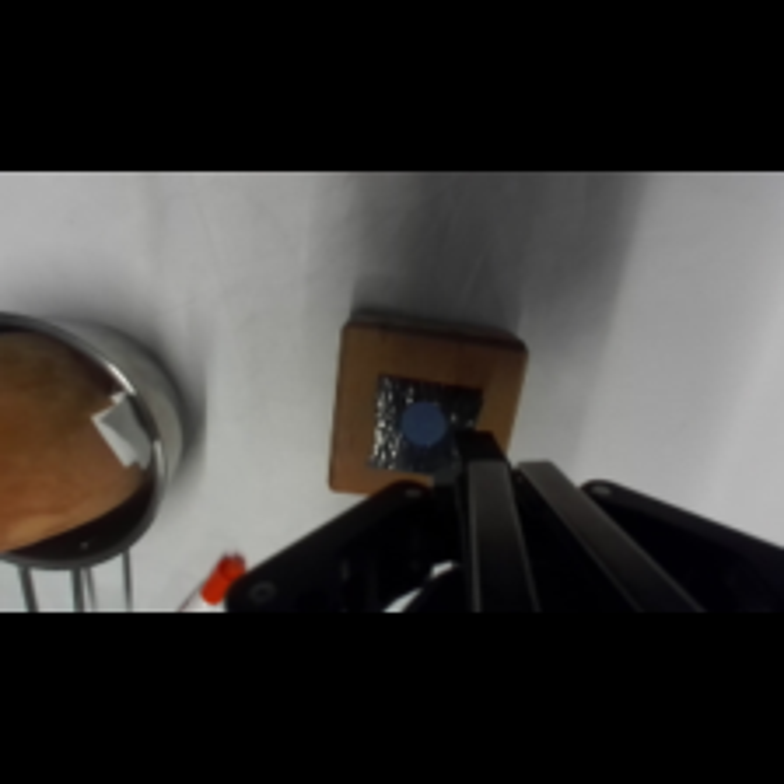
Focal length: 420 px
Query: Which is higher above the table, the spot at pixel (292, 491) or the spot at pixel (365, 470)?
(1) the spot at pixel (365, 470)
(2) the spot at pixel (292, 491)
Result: (1)
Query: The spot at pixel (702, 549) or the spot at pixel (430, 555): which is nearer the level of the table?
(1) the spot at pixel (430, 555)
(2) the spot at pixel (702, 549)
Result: (1)
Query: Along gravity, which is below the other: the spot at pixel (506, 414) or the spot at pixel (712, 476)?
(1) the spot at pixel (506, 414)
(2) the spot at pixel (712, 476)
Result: (2)
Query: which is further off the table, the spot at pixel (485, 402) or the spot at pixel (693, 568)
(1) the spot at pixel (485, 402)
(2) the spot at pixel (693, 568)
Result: (2)
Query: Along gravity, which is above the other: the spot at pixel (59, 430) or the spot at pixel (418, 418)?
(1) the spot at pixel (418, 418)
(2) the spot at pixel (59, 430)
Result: (2)
